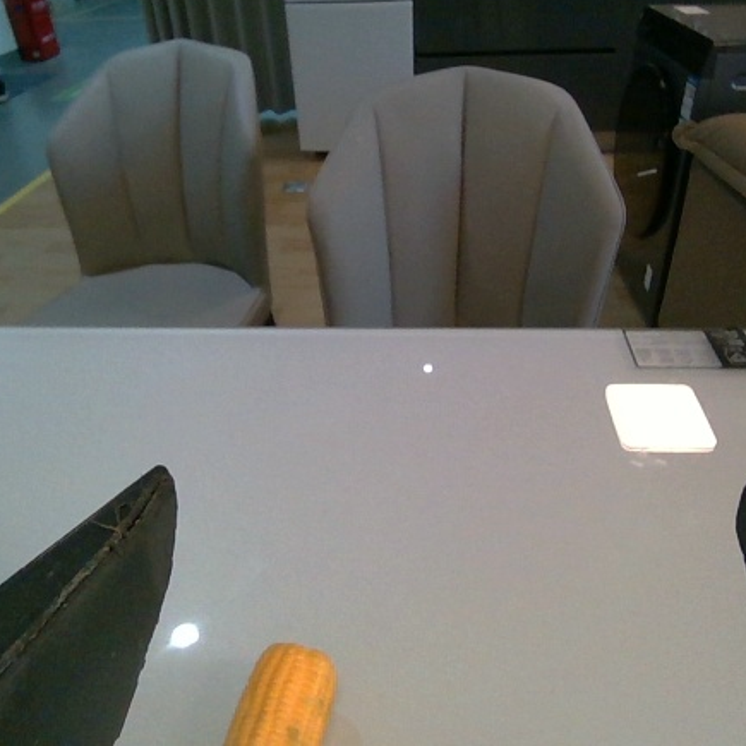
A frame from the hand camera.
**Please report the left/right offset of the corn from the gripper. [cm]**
6.9 to the left

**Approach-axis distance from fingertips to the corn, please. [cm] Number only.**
14.4

